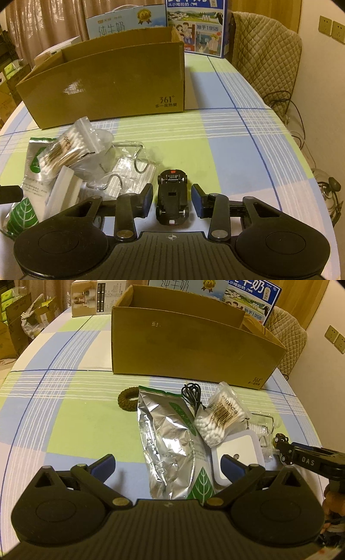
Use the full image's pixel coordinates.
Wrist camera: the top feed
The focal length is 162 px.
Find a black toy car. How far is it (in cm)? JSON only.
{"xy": [172, 197], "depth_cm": 14.2}
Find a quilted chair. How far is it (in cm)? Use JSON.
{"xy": [265, 56], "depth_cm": 54.8}
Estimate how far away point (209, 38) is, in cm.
45.3
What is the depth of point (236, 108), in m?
0.298
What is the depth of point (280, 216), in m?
0.060
